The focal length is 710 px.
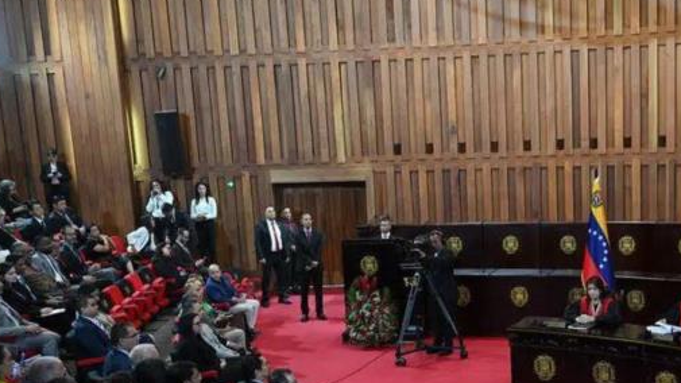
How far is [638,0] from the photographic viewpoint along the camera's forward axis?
9573 millimetres

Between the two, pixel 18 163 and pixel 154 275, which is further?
pixel 18 163

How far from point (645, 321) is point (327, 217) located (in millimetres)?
5595

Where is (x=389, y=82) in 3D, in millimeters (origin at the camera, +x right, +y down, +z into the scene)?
(769, -1685, 11019)

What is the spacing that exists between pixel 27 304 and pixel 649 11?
842 centimetres

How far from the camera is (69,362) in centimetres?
588

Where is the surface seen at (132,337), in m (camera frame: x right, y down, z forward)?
(-1.41, 1.01, 5.09)

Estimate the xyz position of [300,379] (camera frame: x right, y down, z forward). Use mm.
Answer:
(-390, 1888, 7211)

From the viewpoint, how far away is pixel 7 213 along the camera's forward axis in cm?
1067

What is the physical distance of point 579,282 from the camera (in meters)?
7.80

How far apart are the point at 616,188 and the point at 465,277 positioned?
3293 millimetres

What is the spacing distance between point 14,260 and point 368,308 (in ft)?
12.2

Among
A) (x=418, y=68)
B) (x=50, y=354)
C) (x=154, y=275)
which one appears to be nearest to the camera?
(x=50, y=354)

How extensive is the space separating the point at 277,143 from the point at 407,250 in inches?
168

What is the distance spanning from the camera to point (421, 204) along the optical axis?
1110 centimetres

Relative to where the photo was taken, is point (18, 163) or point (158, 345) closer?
point (158, 345)

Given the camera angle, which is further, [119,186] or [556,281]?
[119,186]

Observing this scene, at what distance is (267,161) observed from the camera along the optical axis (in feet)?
38.0

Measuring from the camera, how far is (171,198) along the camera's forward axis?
11.1 m

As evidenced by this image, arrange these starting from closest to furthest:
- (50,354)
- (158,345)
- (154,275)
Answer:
(50,354), (158,345), (154,275)

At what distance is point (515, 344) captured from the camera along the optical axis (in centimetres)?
630

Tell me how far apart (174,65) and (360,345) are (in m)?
5.84

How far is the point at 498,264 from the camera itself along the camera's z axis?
837 cm
